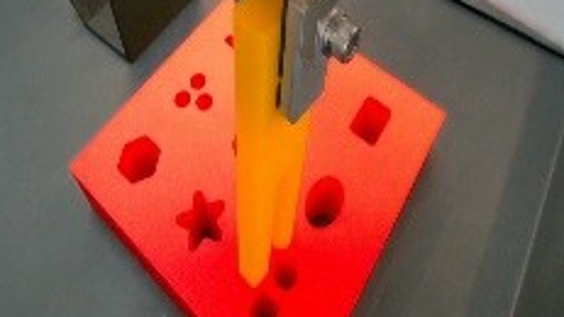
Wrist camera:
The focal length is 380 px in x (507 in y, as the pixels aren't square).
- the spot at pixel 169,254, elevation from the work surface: 1.9 inches
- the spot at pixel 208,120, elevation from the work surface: 1.9 inches
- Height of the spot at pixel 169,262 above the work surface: 1.9 inches
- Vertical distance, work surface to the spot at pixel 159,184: 1.9 inches
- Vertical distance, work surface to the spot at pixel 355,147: 1.9 inches
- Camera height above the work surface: 12.2 inches
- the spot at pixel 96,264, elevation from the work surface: 0.0 inches
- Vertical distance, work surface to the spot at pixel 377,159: 1.9 inches
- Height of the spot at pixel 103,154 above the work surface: 1.9 inches
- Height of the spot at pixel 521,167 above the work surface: 0.0 inches
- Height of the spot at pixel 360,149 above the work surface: 1.9 inches
